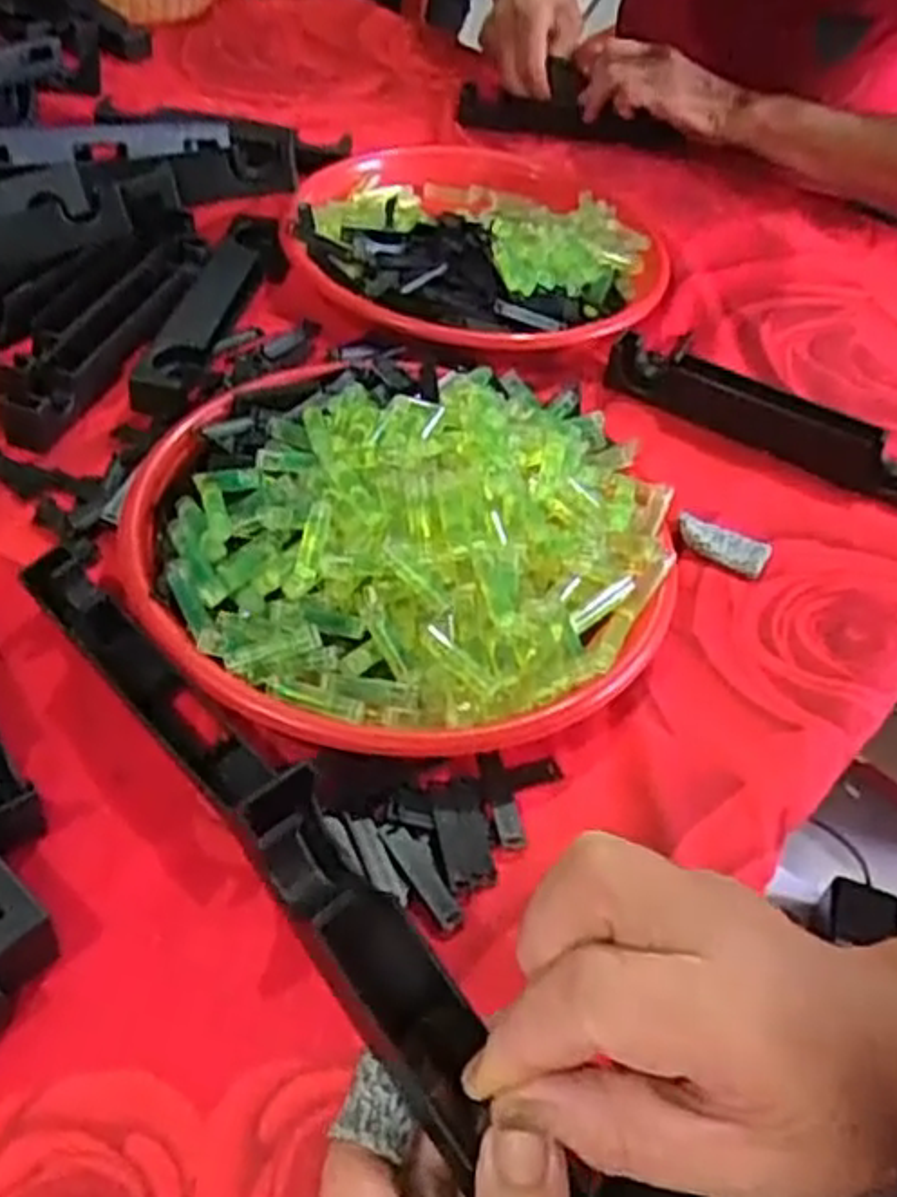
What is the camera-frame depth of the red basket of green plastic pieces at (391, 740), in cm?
50.1
